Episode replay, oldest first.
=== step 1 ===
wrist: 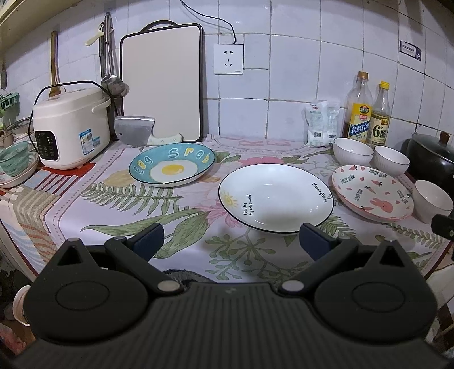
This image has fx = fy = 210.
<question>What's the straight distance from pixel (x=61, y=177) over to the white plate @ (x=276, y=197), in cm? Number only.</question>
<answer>57.1</answer>
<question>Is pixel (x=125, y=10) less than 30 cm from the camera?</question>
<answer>no</answer>
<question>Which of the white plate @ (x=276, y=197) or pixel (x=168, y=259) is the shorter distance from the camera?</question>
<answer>pixel (x=168, y=259)</answer>
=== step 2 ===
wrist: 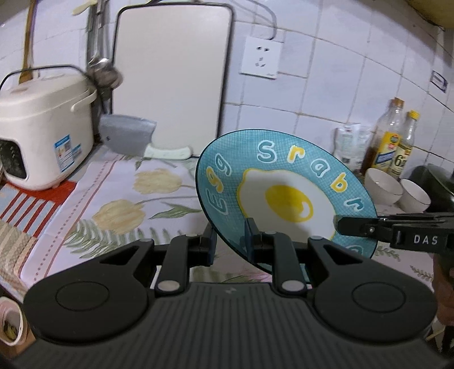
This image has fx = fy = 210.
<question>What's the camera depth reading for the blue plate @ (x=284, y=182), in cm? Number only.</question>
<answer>22.5</answer>
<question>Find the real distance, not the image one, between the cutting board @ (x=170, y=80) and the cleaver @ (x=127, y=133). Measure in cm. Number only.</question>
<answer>16.3</answer>
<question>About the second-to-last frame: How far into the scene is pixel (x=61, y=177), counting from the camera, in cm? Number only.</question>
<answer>46.7</answer>
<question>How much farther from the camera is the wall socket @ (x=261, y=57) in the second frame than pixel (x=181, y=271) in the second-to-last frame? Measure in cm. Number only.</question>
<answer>13.7</answer>
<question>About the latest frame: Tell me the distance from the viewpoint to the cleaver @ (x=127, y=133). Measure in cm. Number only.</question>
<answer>46.3</answer>
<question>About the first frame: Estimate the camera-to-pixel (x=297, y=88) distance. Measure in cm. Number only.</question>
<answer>58.0</answer>
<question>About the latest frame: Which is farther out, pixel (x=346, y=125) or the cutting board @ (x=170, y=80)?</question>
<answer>pixel (x=346, y=125)</answer>
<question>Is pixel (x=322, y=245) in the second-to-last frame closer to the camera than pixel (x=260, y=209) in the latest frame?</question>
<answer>yes</answer>
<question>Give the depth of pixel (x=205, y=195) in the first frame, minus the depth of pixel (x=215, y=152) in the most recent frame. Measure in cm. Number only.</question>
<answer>20.0</answer>
